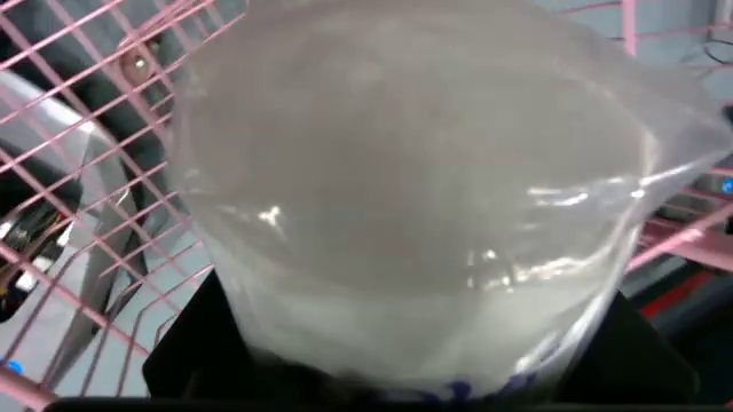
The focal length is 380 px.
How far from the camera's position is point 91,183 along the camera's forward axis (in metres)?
0.279

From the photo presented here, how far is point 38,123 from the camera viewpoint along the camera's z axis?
0.854 feet

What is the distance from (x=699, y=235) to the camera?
0.903ft

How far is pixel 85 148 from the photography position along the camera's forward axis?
0.275 m
